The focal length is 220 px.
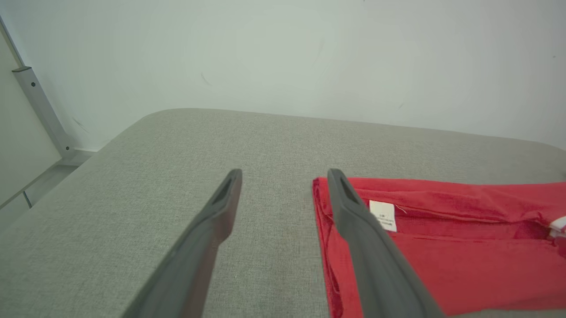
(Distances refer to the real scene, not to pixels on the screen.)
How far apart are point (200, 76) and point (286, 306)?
0.587m

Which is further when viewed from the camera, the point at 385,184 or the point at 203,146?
the point at 203,146

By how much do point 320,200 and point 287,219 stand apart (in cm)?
4.6

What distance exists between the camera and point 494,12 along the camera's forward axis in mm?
494

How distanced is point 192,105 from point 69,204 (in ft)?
1.472

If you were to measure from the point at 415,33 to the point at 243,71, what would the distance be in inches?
17.62

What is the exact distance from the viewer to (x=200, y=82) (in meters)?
0.610

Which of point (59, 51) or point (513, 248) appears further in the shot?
point (59, 51)

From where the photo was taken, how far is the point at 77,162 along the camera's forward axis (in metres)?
0.701

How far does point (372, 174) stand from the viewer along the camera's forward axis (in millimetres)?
303

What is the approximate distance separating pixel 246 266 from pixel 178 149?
214 mm

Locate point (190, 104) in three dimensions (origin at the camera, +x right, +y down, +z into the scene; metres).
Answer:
(-0.269, -0.143, 0.647)

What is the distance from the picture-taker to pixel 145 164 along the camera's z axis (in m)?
0.305

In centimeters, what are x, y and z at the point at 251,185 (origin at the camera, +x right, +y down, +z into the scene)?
(-3.7, 4.2, 27.2)

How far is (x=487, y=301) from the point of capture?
0.586 ft

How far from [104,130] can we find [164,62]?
33.9 centimetres

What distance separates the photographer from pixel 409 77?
58.6cm

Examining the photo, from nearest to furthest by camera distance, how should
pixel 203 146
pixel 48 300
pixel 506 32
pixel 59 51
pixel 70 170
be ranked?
pixel 48 300, pixel 203 146, pixel 506 32, pixel 59 51, pixel 70 170

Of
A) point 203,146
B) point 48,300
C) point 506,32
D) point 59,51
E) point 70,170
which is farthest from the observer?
point 70,170

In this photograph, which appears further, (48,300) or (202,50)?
(202,50)

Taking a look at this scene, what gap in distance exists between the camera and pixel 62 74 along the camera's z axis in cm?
61.0

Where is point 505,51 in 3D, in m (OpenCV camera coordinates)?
(0.595, -0.268, 0.541)

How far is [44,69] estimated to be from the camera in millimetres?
603
